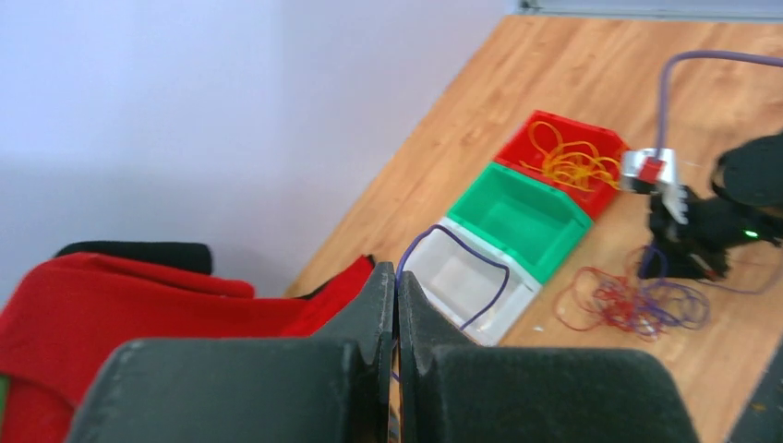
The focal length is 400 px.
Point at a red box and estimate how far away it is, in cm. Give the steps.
Location: (520, 151)
Opposite edges: (521, 127), (611, 180)
Apparent span = √((611 - 521)² + (180 - 127)²) = 104 px
True span ≈ 16.9 cm
Distance = focal length × true span / apparent span = 400 × 16.9 / 104 = 65.0 cm
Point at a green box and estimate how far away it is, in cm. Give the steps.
Location: (512, 209)
Opposite edges: (474, 182), (571, 251)
Apparent span = √((571 - 474)² + (251 - 182)²) = 119 px
True span ≈ 18.4 cm
Distance = focal length × true span / apparent span = 400 × 18.4 / 119 = 61.8 cm
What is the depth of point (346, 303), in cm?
71.1
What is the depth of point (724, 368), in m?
0.450
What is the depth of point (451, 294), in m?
0.658
